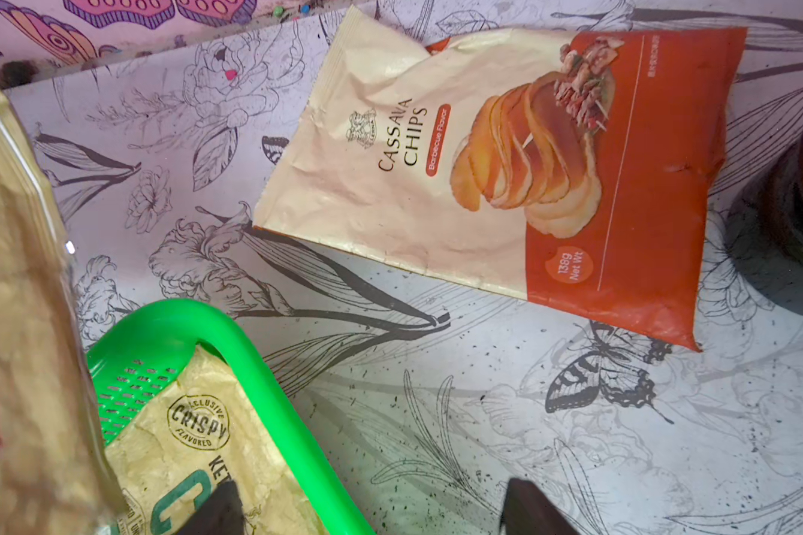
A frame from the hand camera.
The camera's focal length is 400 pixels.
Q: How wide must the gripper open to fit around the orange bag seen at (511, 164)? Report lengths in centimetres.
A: 18.2
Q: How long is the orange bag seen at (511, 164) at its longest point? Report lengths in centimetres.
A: 27.9
